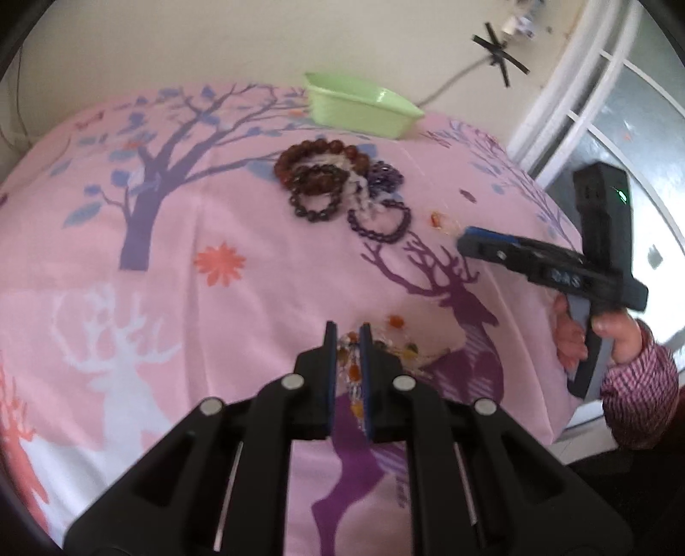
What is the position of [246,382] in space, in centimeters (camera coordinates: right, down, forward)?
(-4.9, 5.5, 11.6)

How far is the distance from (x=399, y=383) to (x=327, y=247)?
0.409 feet

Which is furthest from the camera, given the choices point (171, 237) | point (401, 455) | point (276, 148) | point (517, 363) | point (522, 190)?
point (522, 190)

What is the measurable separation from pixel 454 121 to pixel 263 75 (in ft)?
1.49

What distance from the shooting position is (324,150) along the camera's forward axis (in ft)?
0.84

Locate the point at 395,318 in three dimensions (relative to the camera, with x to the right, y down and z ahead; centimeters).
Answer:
(3.2, 3.0, 16.4)

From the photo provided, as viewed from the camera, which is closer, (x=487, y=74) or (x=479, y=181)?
(x=479, y=181)

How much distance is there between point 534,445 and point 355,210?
0.20 metres

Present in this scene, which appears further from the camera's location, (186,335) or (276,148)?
(276,148)

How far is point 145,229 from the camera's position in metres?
0.14

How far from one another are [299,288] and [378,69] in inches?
18.87

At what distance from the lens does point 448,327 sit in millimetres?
172

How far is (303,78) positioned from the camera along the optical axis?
0.30m

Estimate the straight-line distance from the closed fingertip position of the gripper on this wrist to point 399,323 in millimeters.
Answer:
47

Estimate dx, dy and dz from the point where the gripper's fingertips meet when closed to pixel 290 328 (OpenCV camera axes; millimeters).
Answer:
(-30, -4, 10)

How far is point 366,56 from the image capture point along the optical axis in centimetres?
37.2

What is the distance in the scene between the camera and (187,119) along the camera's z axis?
0.815ft

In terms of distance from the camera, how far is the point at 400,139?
35.7 centimetres

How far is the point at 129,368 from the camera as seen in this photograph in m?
0.10

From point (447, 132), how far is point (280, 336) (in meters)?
0.57

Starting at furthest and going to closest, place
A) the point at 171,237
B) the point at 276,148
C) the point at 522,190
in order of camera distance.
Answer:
the point at 522,190 > the point at 276,148 > the point at 171,237

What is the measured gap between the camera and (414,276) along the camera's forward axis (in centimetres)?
19.0

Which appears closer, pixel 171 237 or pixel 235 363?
pixel 235 363

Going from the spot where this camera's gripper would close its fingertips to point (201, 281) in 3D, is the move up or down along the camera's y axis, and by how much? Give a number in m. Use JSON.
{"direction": "up", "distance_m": 0.029}

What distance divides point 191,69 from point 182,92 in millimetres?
45

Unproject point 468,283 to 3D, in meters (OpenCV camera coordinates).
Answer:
(0.103, 0.010, 0.205)

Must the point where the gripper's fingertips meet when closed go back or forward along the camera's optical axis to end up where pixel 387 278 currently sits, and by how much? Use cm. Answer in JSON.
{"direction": "forward", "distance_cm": 5.1}
